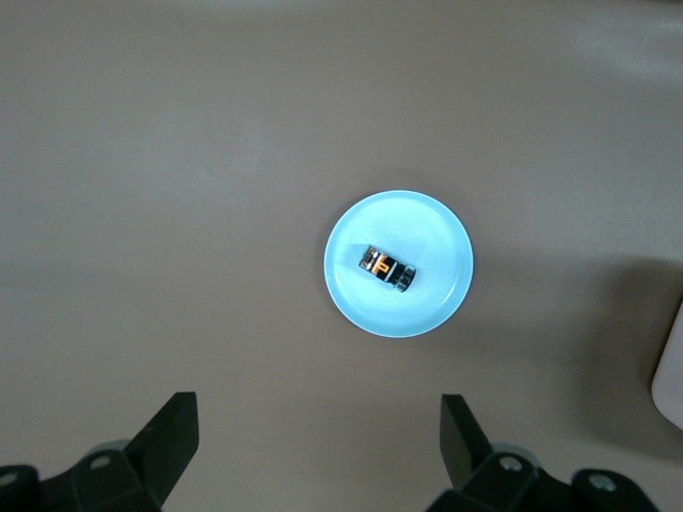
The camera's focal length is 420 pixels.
the orange switch at column 386, row 268 position wrt fingertips:
60 millimeters right, then 23 millimeters up, then 339 millimeters forward
L/R of the small blue plate at column 352, row 300 w.r.t. gripper:
right
the small blue plate at column 352, row 300 depth along approach from fingertips:
374 millimeters
